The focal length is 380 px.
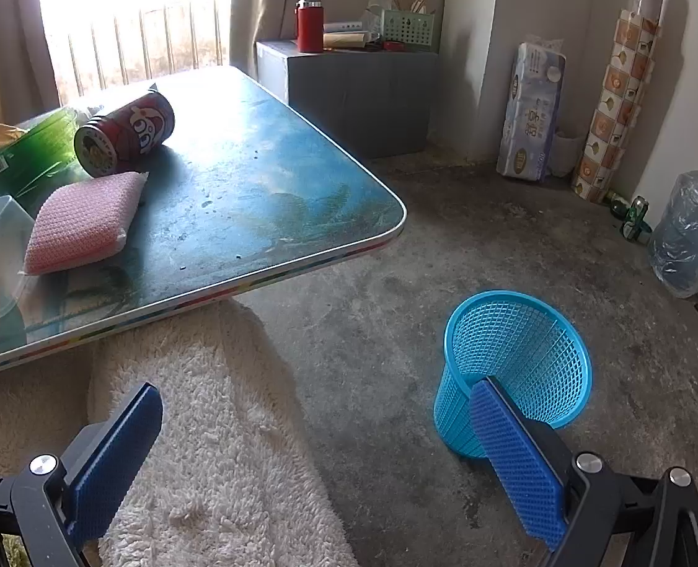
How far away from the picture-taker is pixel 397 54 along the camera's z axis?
108.9 centimetres

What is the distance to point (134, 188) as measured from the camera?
0.830ft

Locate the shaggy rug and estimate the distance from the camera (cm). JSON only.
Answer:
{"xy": [219, 453], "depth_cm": 17.0}

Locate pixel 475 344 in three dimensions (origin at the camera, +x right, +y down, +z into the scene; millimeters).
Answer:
(232, 110, 669)

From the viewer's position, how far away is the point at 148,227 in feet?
0.852

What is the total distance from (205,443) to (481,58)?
142.7cm

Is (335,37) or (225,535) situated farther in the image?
(335,37)

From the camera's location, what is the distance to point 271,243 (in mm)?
255

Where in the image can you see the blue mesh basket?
[513,366]

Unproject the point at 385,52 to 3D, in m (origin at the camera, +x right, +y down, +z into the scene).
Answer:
(0.134, -0.738, 1.069)

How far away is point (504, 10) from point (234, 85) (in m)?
1.072

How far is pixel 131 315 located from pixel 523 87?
4.584 ft

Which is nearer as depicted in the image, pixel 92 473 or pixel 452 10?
pixel 92 473

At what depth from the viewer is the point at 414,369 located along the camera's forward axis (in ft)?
2.483

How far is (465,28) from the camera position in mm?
1145

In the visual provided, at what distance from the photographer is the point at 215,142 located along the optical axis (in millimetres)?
366

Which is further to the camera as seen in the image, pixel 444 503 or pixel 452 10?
pixel 452 10

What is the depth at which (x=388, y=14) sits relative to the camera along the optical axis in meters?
1.062

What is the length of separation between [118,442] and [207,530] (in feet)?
0.329
